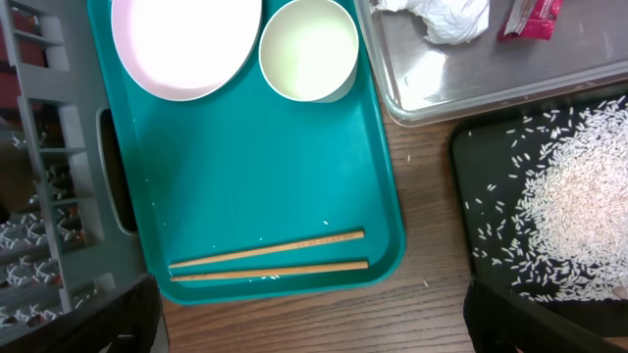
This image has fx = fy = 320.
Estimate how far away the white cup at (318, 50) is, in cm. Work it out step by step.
True span ≈ 7.5 cm
Endpoints: (259, 50), (357, 50)
Apparent span = 357 - 259 = 98 px
Distance from the camera = focal length * true span / apparent span = 320 * 7.5 / 98 = 24.5 cm
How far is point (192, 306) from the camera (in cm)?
39.4
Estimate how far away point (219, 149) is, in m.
0.36
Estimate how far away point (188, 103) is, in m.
0.36
